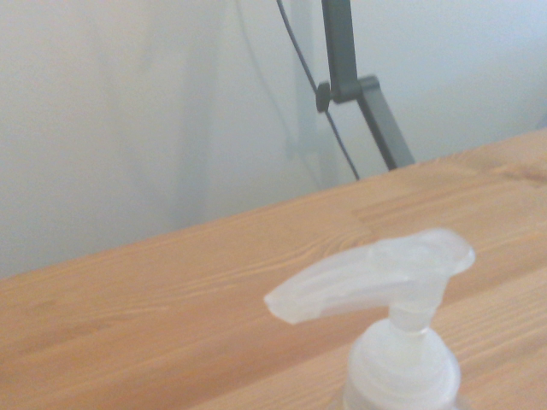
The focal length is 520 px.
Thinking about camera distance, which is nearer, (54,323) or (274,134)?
(54,323)

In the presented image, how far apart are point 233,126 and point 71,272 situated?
17.16 inches

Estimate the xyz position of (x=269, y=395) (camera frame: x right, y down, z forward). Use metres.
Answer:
(-0.001, 0.104, 0.293)

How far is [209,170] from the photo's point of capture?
2.635 ft

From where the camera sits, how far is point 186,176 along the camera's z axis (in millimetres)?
790

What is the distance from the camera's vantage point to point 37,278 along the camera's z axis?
1.280 feet

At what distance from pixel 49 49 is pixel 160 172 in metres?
0.222

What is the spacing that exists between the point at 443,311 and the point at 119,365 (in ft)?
0.692

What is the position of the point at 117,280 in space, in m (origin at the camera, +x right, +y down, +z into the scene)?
(-0.113, 0.051, 0.383)

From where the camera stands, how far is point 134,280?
38.2 cm

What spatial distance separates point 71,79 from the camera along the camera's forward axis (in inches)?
25.53

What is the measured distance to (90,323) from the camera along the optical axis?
1.137 ft

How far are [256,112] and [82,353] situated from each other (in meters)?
0.529

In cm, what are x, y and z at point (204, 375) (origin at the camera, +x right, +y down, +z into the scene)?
(-3.9, 9.7, 30.5)

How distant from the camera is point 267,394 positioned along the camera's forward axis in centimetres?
29.3

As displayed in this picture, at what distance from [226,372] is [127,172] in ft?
1.631

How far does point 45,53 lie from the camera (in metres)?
0.623

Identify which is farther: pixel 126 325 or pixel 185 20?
pixel 185 20

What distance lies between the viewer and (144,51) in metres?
0.670

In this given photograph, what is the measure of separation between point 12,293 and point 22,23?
0.367m
